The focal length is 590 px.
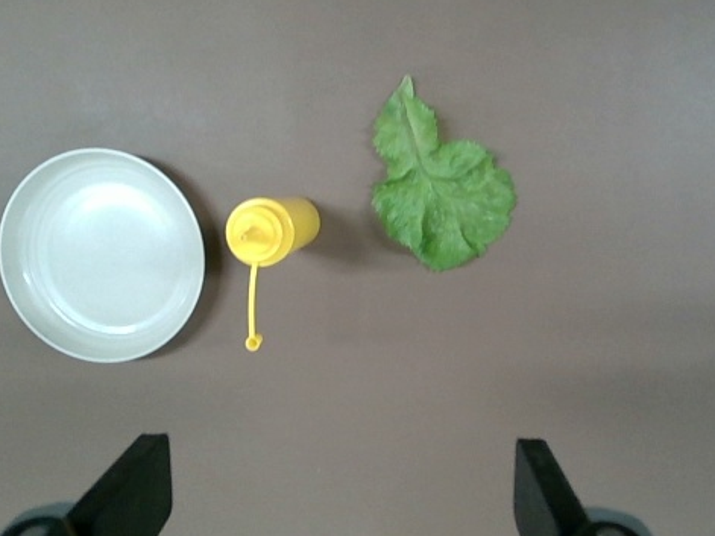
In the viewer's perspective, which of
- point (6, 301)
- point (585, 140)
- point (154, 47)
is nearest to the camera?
point (585, 140)

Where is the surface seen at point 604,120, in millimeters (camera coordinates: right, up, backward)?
(218, 130, -500)

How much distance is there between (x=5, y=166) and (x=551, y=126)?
1.697 feet

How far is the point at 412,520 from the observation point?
0.58 metres

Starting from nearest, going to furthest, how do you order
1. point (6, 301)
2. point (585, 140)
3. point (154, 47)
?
point (585, 140) < point (154, 47) < point (6, 301)

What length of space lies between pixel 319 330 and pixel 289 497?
17.1 centimetres

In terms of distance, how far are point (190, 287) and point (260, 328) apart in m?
0.07

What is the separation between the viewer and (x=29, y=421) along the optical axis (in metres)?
0.61

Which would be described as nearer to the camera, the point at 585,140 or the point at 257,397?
the point at 585,140

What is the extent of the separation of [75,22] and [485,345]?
486 millimetres

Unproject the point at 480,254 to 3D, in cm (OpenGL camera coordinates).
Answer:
(11.2, 1.3, -52.8)

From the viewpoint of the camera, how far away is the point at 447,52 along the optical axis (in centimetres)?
50.8

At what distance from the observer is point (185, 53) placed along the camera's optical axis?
538 millimetres

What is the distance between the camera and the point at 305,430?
0.58m

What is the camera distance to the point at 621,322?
524 mm

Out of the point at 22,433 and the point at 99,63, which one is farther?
the point at 22,433

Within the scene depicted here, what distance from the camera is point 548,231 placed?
20.49 inches

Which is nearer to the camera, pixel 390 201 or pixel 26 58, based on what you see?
pixel 390 201

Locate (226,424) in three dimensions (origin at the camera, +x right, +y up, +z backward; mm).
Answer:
(-126, -152, -586)

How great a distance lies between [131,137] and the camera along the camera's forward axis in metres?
0.56

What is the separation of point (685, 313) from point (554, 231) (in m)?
0.14

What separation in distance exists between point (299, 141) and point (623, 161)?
0.29m

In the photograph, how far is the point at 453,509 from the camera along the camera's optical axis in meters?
0.57
